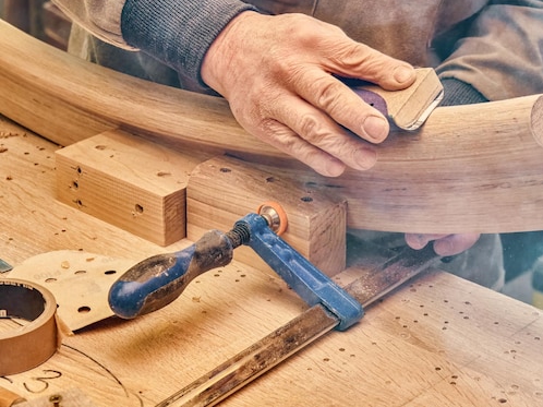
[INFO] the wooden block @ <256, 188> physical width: 0.085 m
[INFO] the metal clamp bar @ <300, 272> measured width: 0.027 m
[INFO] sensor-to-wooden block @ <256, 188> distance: 1.208 m
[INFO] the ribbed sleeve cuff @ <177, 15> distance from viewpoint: 1.193 m
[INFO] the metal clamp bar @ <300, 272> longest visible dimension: 0.133 m
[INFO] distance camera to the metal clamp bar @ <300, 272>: 1.146 m
